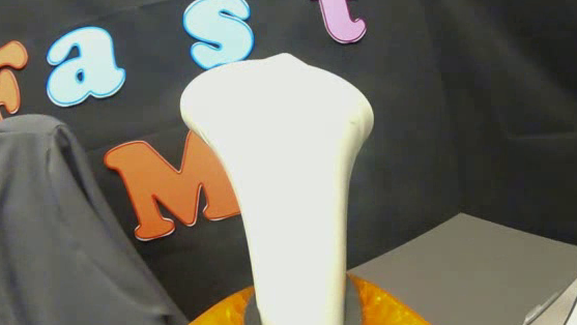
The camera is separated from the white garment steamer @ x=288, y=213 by 4.7 inches.
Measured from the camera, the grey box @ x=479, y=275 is 17.7 inches away.
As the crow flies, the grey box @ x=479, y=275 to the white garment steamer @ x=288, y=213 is 19.0 inches.
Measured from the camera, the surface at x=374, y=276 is 20.7 inches away.
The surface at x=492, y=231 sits 22.0 inches from the camera.
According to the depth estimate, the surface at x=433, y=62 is 50.2 inches from the camera.
